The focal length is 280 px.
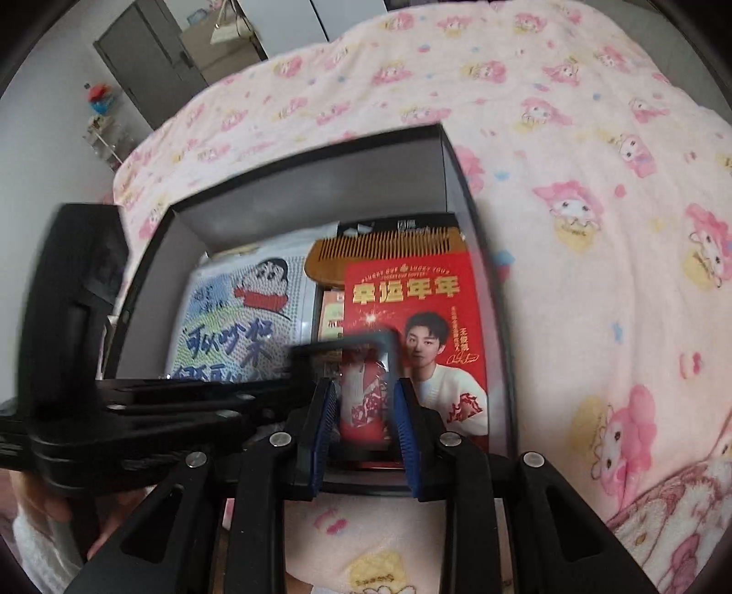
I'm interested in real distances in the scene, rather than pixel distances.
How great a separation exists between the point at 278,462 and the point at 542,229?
0.850ft

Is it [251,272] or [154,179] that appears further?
[154,179]

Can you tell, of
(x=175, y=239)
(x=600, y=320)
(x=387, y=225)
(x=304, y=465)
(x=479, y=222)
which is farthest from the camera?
(x=175, y=239)

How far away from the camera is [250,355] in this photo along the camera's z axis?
21.2 centimetres

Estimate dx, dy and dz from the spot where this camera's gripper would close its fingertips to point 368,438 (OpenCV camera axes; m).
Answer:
(0.002, 0.039, 0.028)

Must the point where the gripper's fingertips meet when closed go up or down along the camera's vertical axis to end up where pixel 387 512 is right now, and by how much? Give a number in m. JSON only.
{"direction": "down", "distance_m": 0.097}

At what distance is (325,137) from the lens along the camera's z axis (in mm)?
403

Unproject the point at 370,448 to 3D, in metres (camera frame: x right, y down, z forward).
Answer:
(0.005, 0.080, 0.151)

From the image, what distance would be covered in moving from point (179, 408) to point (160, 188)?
2.021 ft

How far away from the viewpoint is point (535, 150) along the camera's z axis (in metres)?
0.256

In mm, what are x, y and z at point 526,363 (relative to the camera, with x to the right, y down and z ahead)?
(112, 35, 167)

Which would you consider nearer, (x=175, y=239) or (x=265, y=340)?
(x=265, y=340)

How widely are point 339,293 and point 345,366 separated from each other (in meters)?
0.057

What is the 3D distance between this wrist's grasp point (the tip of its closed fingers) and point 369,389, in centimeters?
4.1

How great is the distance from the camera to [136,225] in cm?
44.4

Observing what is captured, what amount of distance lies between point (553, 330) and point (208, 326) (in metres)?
0.293

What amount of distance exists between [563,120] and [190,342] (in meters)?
0.533

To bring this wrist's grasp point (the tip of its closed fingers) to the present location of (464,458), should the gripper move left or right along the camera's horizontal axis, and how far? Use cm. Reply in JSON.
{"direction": "right", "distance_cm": 2.7}

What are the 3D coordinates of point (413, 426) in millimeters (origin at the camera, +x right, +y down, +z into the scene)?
(17, 38, 87)

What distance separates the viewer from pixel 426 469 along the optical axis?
0.223 feet

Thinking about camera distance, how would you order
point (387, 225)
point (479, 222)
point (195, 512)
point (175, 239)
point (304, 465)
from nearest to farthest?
1. point (195, 512)
2. point (304, 465)
3. point (479, 222)
4. point (387, 225)
5. point (175, 239)

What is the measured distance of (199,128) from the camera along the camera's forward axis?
59.3cm

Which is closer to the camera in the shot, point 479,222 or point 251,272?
point 479,222

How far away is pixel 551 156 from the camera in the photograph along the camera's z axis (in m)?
0.239

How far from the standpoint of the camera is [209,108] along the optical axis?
0.590 meters

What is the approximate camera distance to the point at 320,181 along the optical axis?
236 millimetres
